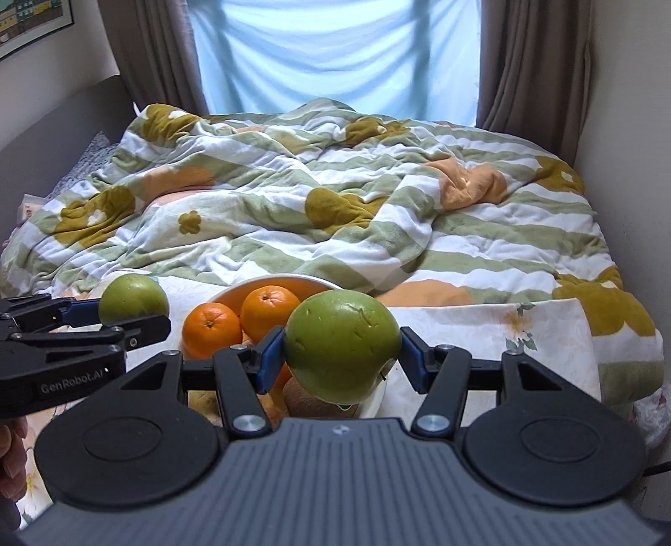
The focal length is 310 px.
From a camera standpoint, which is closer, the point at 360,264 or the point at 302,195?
the point at 360,264

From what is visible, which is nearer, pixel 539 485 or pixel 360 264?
pixel 539 485

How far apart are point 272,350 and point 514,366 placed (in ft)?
0.266

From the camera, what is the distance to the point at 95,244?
728mm

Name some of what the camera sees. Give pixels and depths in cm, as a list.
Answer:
- bowl (234, 290): 30.4 cm
- pale floral cloth (516, 336): 27.6 cm

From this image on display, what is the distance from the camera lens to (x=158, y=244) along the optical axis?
675 mm

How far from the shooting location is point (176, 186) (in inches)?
31.66

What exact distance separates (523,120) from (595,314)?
96.2 centimetres

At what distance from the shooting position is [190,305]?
0.334 metres

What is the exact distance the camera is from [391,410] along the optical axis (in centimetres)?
24.0

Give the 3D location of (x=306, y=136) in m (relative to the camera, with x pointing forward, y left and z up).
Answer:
(0.948, 0.104, 0.389)

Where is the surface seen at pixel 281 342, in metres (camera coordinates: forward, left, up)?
(0.119, 0.023, -0.033)

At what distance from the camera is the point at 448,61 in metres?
1.068

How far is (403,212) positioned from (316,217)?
18.6 centimetres

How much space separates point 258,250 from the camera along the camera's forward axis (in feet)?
2.132

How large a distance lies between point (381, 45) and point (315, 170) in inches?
28.12

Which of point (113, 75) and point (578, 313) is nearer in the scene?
point (578, 313)

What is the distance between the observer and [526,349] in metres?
0.262
